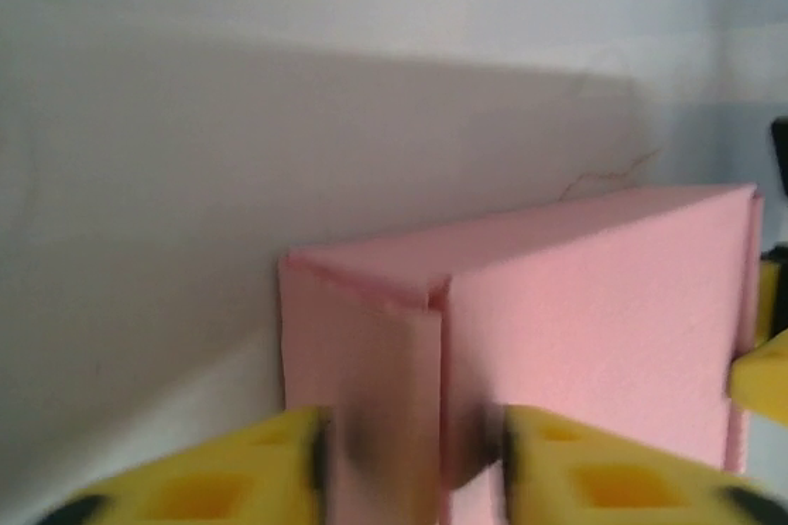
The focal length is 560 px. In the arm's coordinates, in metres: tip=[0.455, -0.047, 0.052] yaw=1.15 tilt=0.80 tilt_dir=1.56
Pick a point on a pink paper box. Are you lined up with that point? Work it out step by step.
Pink paper box: at (603, 312)
Spot straight below the gripper: (414, 434)
Gap right in the picture ~ 0.047 m
Gap up in the picture ~ 0.011 m
Picture right, in the arm's axes = (cos(yaw), sin(yaw)) = (cos(1.15), sin(1.15)) = (0.408, 0.913)
Picture up, in the arm's axes = (-sin(yaw), cos(yaw)) = (-0.913, 0.408)
Move = gap right * picture right + gap up * picture up = 0.047 * (0.408, 0.913) + 0.011 * (-0.913, 0.408) = (0.009, 0.047) m
Goal = tip + move = (0.455, -0.047) + (0.009, 0.047) = (0.464, 0.000) m
Distance to move = sqrt(0.009**2 + 0.047**2) = 0.048 m
Lined up (within 0.02 m)? 0.048 >= 0.02, so no
